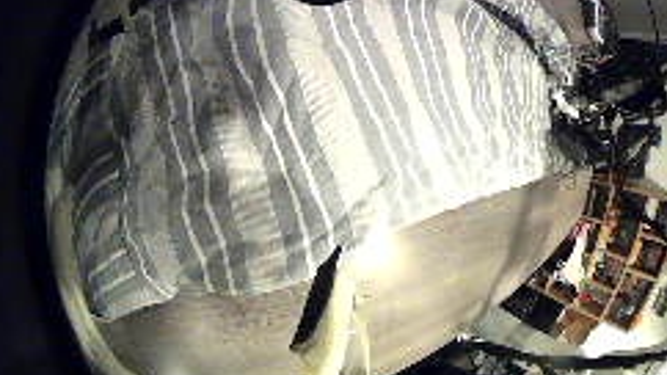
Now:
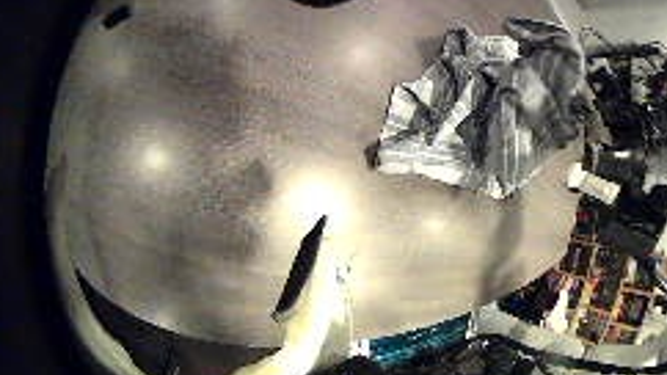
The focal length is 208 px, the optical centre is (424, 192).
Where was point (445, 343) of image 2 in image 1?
hidden
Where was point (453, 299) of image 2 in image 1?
[411, 349]
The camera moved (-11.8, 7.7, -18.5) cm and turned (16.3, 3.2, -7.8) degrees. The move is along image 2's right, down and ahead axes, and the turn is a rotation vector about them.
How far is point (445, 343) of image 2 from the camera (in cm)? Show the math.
Same point in image 1: hidden, so can't triangulate
Depth ≈ 50.2 cm
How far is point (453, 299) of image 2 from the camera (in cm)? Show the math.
Same point in image 1: (411, 349)
Lens distortion: too large to triangulate
Depth ≈ 36.2 cm
